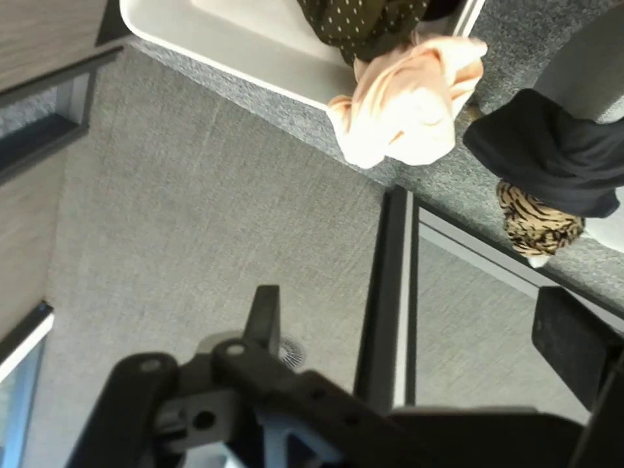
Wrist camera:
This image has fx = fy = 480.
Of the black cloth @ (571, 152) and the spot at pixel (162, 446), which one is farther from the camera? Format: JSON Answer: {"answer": "black cloth @ (571, 152)"}
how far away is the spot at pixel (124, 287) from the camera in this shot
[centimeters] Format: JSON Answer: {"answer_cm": 201.4}
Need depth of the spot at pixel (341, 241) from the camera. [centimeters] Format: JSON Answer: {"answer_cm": 165.8}
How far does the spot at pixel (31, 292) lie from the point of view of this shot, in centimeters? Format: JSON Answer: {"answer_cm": 211.9}
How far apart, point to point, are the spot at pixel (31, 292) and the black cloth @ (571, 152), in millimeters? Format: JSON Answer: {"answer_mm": 2225}
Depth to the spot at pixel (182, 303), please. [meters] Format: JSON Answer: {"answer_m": 1.991}
